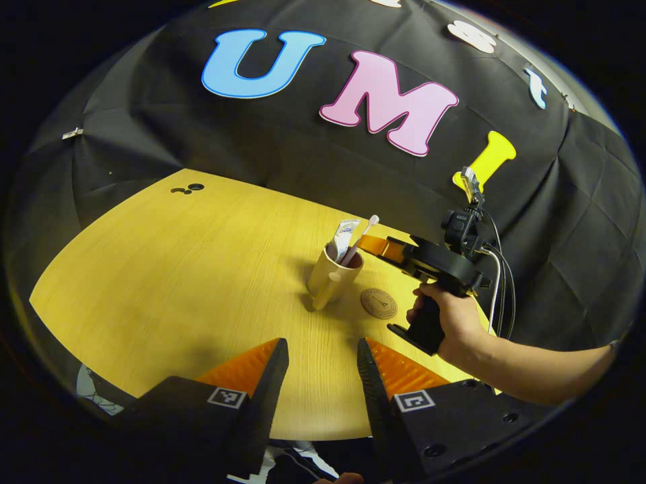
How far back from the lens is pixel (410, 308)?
Along the camera's viewing axis, pixel (410, 308) is 43.8 centimeters out.

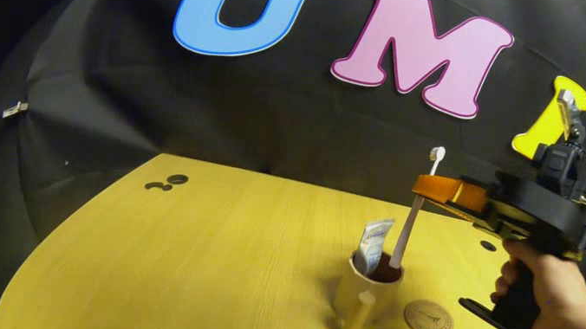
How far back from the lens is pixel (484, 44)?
Along the camera's viewing axis, pixel (484, 44) is 45.7 centimeters out.

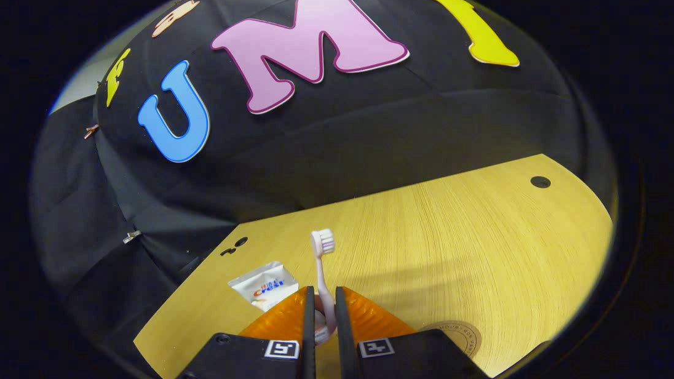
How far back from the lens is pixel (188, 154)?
Along the camera's viewing axis, pixel (188, 154) is 46.3 centimeters out.

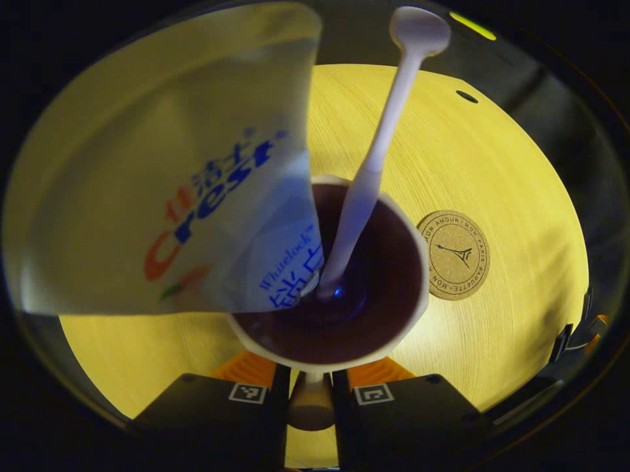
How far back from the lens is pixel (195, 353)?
Along the camera's viewing axis, pixel (195, 353) is 14.6 centimeters out.

